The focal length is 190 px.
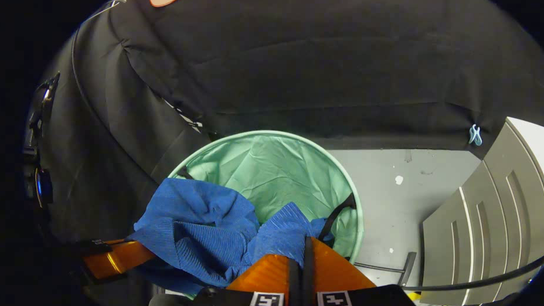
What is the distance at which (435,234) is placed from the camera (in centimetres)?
40.7

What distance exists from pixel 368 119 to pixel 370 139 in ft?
0.526

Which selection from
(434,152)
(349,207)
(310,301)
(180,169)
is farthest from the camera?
(434,152)

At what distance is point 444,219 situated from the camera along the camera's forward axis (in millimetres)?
372

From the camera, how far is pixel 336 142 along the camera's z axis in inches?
41.11

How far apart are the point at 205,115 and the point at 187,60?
1.227 ft

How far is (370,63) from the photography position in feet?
2.067

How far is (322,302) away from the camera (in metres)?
0.060

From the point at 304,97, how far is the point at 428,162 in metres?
0.839

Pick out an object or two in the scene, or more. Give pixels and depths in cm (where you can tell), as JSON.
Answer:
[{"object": "black cable", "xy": [483, 282]}, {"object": "garment", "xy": [196, 228]}, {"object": "hamper", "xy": [272, 170], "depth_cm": 49.5}, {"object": "grey panelled cabinet", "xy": [483, 223]}]

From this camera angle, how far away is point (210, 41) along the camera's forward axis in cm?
63.2

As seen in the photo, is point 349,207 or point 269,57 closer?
point 349,207

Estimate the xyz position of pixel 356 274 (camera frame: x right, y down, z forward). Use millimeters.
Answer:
(49, 85, 85)

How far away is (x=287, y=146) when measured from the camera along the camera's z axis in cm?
42.9

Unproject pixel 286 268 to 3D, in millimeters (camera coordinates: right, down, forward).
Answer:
(7, 86, 103)

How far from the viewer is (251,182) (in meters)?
0.501

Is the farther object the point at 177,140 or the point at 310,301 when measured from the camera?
the point at 177,140

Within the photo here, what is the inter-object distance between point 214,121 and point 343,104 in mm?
697
